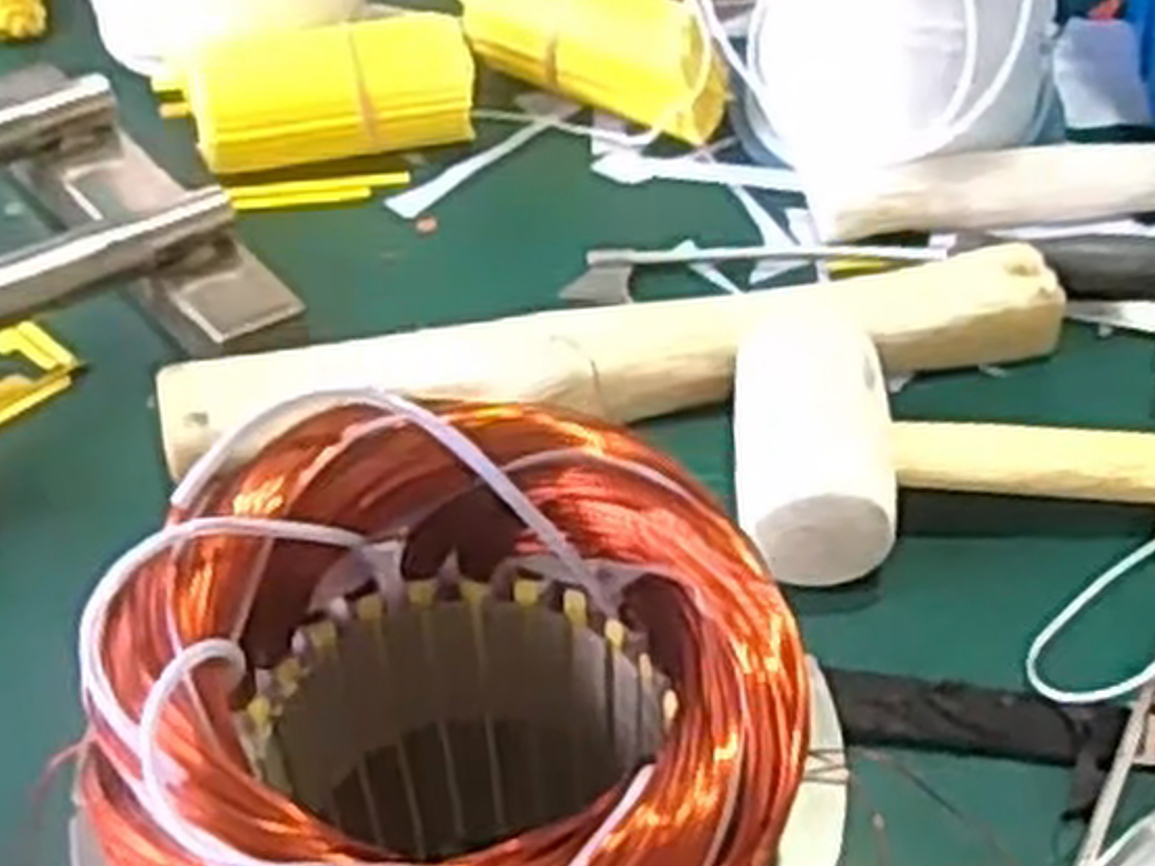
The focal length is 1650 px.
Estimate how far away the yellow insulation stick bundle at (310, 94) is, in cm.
69.8
